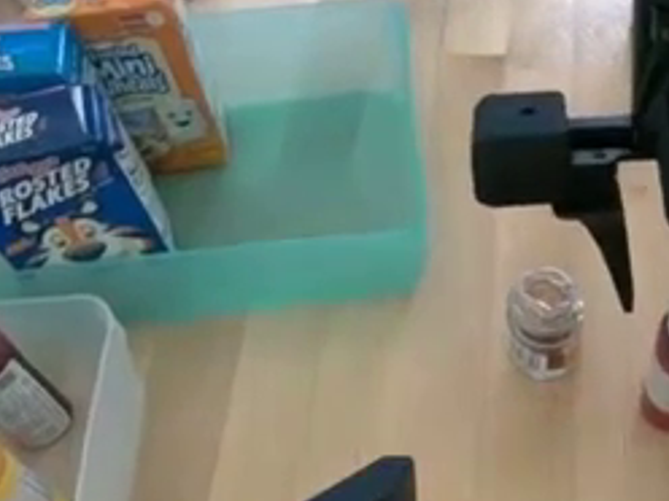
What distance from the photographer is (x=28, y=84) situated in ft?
1.584

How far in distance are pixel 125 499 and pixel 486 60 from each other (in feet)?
1.210

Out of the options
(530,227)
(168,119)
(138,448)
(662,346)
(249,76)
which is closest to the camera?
(662,346)

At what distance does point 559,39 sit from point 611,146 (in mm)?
302

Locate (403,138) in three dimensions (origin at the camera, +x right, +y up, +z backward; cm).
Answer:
(4.7, 7.3, -58.8)

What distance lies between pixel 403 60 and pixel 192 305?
0.676 ft

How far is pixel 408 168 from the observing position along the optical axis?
571mm

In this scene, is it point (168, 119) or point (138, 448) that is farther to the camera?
point (168, 119)

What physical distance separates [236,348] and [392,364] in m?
0.089

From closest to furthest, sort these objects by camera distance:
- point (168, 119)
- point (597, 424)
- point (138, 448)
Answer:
1. point (597, 424)
2. point (138, 448)
3. point (168, 119)

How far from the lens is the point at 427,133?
1.929 ft

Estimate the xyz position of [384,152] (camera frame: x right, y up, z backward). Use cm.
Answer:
(3.4, 6.3, -58.3)

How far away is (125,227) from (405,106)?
8.01 inches

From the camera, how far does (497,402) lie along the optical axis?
463 millimetres

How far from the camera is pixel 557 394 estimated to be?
0.460 metres

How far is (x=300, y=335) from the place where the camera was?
512mm

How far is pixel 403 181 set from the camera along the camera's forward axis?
0.567 meters

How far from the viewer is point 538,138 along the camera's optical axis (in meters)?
0.335

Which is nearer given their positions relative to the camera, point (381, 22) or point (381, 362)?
point (381, 362)

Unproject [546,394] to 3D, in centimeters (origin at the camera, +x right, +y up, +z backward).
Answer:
(11.4, -7.8, -46.1)

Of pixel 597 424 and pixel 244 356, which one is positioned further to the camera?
pixel 244 356

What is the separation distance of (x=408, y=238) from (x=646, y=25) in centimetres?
19.3

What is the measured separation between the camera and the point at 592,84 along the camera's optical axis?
592mm
